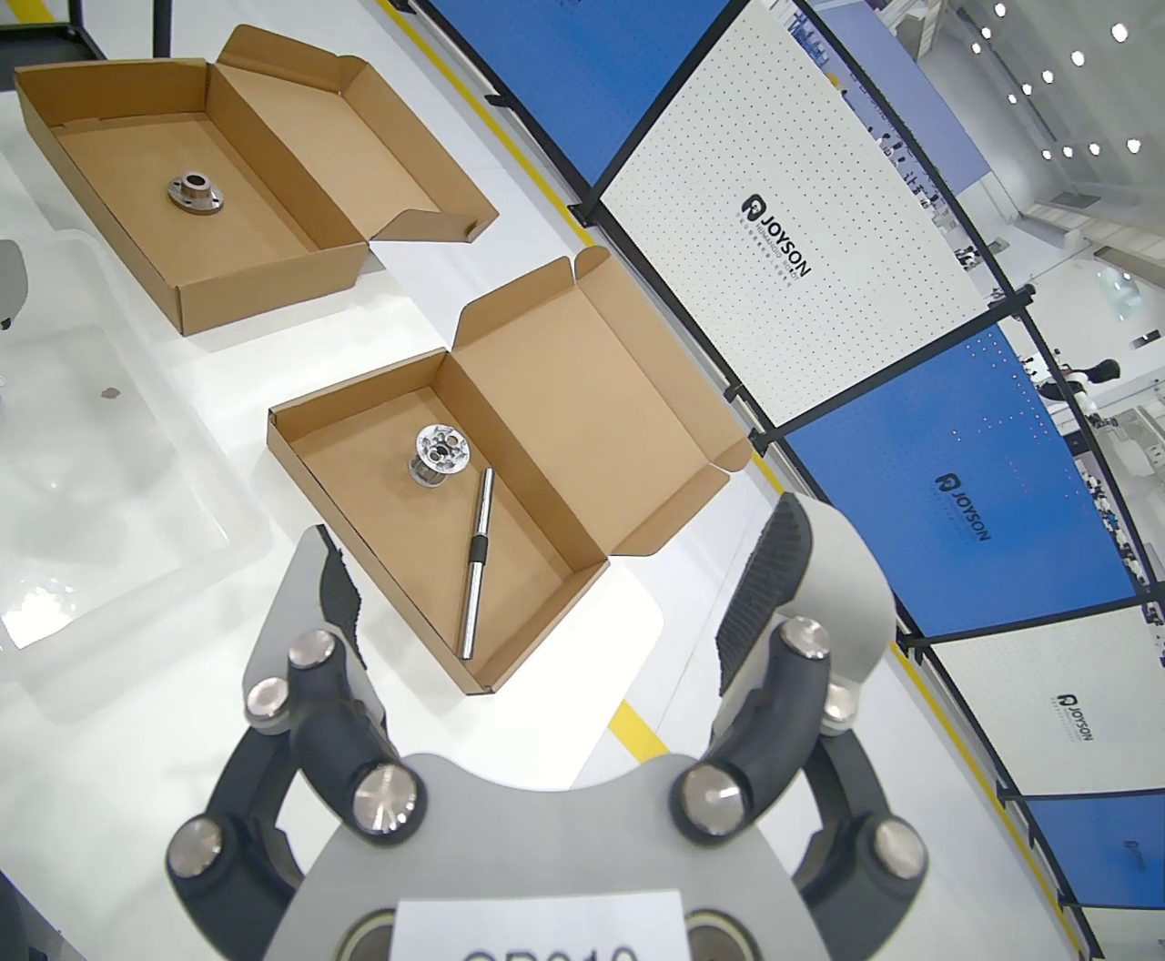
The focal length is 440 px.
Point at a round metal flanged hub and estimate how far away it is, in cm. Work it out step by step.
Location: (192, 191)
Opposite edges: (178, 176), (211, 213)
Size in the image = √((211 − 178)² + (213 − 176)²) = 50 px
Actual size ≈ 5.2 cm
Depth = focal length × actual size ÷ size in the image = 440 × 5.2 ÷ 50 = 45.8 cm
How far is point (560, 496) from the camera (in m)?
0.49
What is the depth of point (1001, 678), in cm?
190.8
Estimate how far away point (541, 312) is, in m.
0.53
